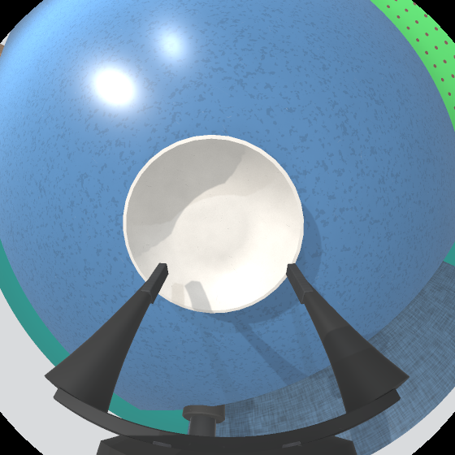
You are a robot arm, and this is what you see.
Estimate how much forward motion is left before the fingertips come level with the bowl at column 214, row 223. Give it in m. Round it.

0.03 m

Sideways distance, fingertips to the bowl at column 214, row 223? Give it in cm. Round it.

1 cm left

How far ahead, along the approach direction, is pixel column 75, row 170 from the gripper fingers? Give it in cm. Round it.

4 cm

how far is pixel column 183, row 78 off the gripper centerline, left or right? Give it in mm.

43 mm left

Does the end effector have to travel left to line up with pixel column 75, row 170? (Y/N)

Y

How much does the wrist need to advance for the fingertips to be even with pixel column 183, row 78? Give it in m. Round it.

0.05 m

